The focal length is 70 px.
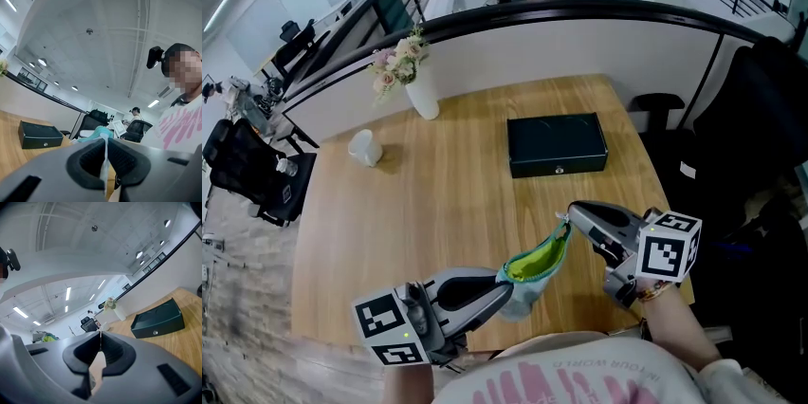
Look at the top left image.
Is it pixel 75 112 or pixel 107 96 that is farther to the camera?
pixel 107 96

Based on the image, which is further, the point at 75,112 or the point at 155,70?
the point at 155,70

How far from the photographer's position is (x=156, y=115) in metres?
4.366

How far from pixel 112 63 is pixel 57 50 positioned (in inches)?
127.75

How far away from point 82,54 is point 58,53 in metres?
1.689

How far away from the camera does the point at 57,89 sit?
19.824 ft

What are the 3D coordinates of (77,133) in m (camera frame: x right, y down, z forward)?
(-0.411, 0.566, 1.086)

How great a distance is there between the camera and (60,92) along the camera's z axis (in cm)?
596.5

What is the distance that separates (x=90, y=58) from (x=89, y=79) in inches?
81.77

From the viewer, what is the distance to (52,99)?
644 mm

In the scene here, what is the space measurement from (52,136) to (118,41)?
9.729 feet

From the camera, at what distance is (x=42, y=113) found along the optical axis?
569 mm

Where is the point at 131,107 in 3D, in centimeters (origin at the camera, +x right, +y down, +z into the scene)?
(231.4, 49.4, 494.0)

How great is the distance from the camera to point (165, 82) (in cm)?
229.6

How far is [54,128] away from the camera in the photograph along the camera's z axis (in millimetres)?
427

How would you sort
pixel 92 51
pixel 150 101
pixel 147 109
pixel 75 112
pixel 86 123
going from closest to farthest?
1. pixel 75 112
2. pixel 86 123
3. pixel 92 51
4. pixel 150 101
5. pixel 147 109

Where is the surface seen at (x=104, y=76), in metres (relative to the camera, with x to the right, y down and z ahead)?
(0.203, -1.555, 4.175)

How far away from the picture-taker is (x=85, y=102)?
5719 millimetres

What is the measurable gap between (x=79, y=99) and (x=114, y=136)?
5908 millimetres

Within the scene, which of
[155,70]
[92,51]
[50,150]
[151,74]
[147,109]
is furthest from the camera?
[147,109]

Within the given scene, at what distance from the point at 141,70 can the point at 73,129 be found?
3032mm

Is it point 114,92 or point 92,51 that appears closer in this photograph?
point 92,51

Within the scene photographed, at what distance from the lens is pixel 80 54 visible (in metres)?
3.150
